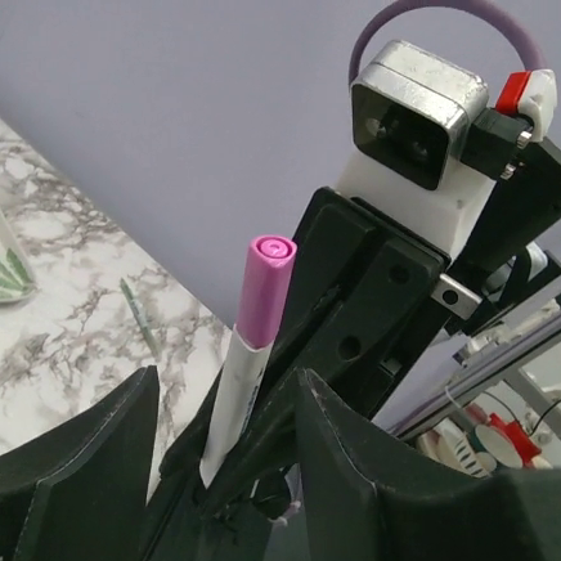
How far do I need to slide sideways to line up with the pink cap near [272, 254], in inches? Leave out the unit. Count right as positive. 0.5
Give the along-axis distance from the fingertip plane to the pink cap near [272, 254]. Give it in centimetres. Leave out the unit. 1.1
